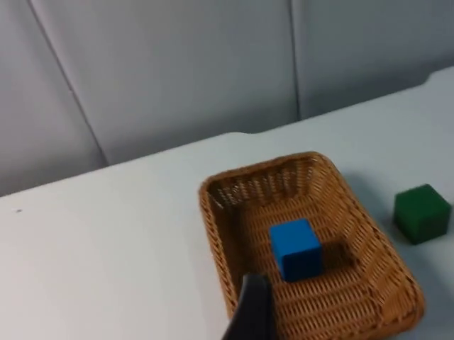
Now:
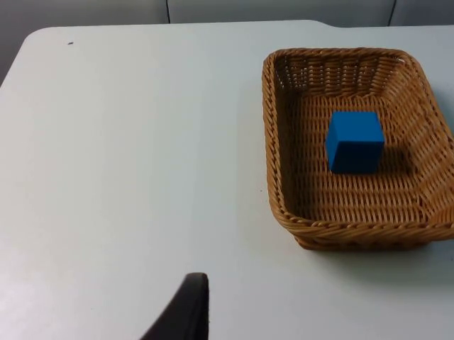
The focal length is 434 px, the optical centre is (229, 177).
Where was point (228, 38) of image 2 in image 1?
[161, 169]
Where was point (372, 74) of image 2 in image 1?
[295, 177]
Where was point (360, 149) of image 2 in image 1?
[303, 258]
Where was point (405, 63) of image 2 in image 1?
[318, 162]
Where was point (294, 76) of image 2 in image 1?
[228, 195]
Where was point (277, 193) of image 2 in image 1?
hidden
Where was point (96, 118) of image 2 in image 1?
[52, 286]
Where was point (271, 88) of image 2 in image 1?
[210, 217]
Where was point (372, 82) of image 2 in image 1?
[297, 183]
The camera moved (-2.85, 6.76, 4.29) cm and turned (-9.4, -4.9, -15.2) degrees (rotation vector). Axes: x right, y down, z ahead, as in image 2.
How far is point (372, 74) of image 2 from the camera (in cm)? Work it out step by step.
Match in image 1: (295, 177)
Lens distortion: small
Corrected for the turn = (295, 177) rotated by (9.4, 4.9, 15.2) degrees = (341, 128)
Disparity in y = 128 - 74 = 54 px
Pixels from centre = 128 - 177 = -49 px
Depth = (focal length · move down - pixels from centre · move ahead) / disparity = (434 · 6.76 - (-49) · 4.29) / 54 = (2933.84 - (-210.21)) / 54 = 3144.05 / 54 = 58.2 cm
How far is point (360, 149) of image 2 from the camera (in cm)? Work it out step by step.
Match in image 1: (303, 258)
Lens distortion: small
Corrected for the turn = (303, 258) rotated by (9.4, 4.9, 15.2) degrees = (325, 209)
Disparity in y = 209 - 149 = 60 px
Pixels from centre = 209 - 177 = 32 px
Depth = (focal length · move down - pixels from centre · move ahead) / disparity = (434 · 6.76 - 32 · 4.29) / 60 = (2933.84 - 137.28) / 60 = 2796.56 / 60 = 46.6 cm
